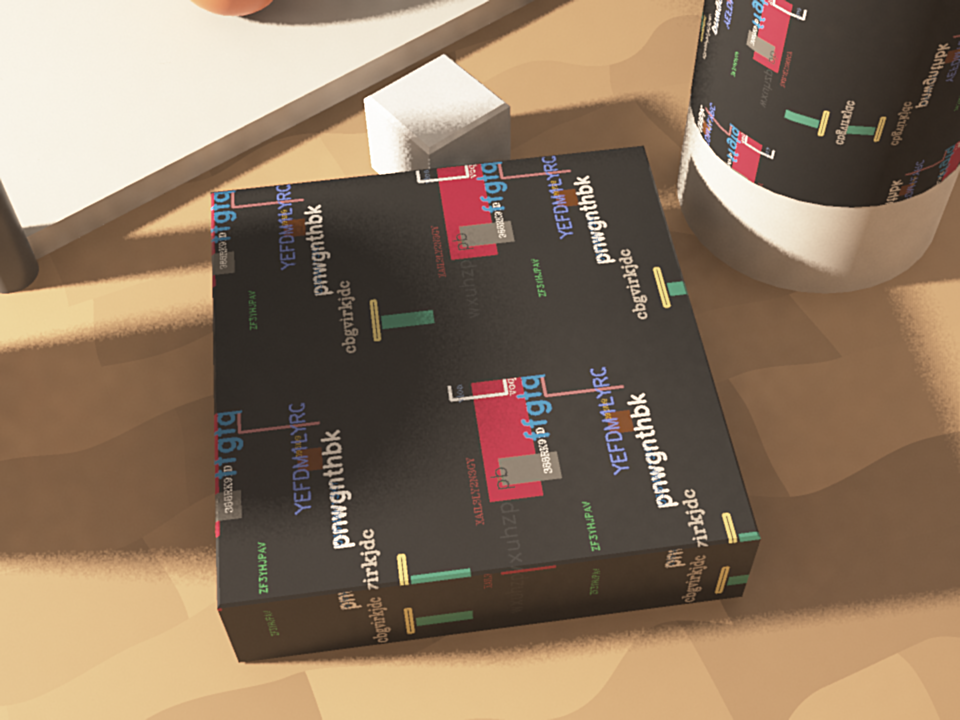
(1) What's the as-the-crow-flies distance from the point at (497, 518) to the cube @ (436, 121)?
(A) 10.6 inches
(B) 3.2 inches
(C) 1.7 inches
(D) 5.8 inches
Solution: (D) 5.8 inches
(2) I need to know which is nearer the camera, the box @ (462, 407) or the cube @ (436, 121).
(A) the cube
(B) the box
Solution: (B) the box
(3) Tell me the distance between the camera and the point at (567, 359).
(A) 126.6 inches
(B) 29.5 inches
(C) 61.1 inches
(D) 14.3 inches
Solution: (D) 14.3 inches
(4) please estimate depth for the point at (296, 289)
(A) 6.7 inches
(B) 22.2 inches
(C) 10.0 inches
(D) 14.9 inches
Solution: (D) 14.9 inches
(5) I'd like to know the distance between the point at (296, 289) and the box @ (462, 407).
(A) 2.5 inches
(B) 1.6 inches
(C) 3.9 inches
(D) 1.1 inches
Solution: (A) 2.5 inches
